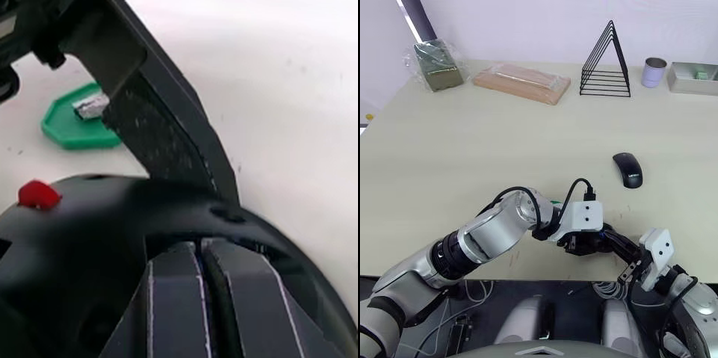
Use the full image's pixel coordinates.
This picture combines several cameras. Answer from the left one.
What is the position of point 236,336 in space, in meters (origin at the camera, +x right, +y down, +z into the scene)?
(0.007, 0.019, 0.065)

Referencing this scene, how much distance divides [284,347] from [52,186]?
0.09 m

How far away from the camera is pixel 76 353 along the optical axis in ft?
0.33

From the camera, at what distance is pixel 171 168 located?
143 mm

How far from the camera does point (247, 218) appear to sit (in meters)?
0.12

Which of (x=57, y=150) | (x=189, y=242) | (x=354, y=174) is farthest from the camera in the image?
(x=57, y=150)

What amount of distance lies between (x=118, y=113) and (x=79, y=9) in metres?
0.03

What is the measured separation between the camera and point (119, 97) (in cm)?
14.7

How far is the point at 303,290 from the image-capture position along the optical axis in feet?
0.37

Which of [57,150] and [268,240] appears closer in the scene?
[268,240]

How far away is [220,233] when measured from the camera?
0.380 feet

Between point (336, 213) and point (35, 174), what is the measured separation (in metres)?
0.10

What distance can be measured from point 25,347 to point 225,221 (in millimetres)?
50

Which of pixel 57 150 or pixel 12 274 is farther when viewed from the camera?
pixel 57 150

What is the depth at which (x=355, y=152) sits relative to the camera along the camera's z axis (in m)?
0.17

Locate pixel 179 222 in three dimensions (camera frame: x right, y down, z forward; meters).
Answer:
(0.000, 0.009, 0.116)

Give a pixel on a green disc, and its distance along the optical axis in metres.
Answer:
(81,125), 0.198 metres

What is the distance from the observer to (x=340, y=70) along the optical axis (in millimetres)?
202
